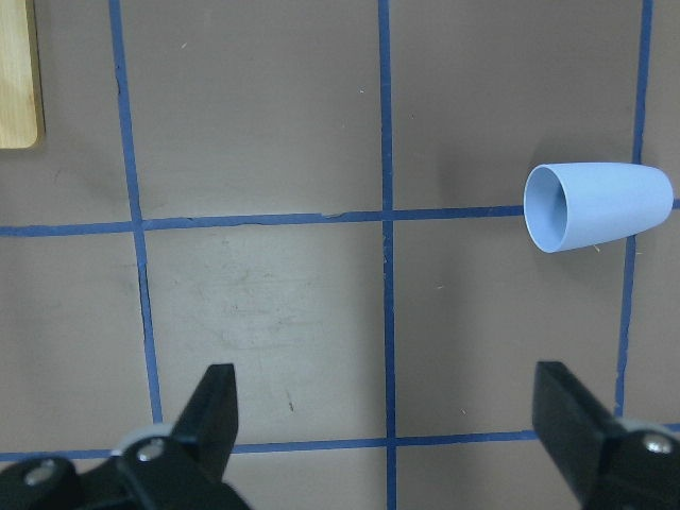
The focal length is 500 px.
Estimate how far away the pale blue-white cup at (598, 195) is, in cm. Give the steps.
True size ≈ 6.9 cm
Edges: (597, 163), (600, 243)
Apparent size = √((600 - 597)² + (243 - 163)²) = 80 px
Depth = focal length · true size / apparent size = 500 · 6.9 / 80 = 43.1 cm
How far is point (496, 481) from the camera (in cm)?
53.1
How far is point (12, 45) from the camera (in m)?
0.433
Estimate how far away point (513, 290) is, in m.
0.494
